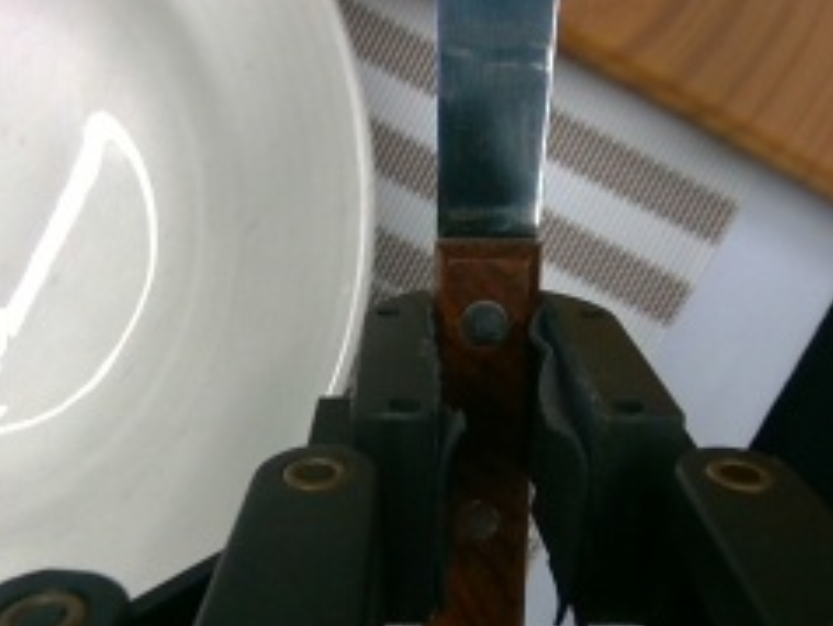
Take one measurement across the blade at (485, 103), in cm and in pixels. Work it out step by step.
Actual size ≈ 1.3 cm
Opposite edges: (439, 103), (547, 103)
Size in pixels = 547 - 439 = 108 px
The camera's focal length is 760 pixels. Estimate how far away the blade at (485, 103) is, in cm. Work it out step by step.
Depth = focal length * actual size / size in pixels = 760 * 1.3 / 108 = 9.1 cm
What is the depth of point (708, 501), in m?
0.071
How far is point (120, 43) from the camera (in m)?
0.178
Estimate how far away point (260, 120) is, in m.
0.166
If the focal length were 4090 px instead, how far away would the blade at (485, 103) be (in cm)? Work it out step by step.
Depth = focal length * actual size / size in pixels = 4090 * 1.3 / 108 = 49.2 cm
